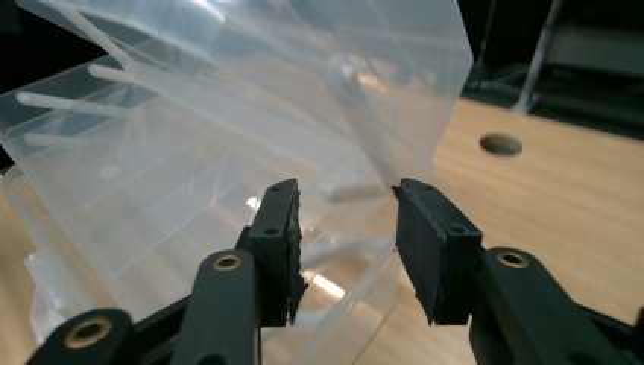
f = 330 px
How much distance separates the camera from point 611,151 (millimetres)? approximately 384 millimetres
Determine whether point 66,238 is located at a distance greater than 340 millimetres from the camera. no
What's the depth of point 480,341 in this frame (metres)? approximately 0.067 metres
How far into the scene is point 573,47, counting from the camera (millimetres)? approximately 1367 millimetres
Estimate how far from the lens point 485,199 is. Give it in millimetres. approximately 346 millimetres
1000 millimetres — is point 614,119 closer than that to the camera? no
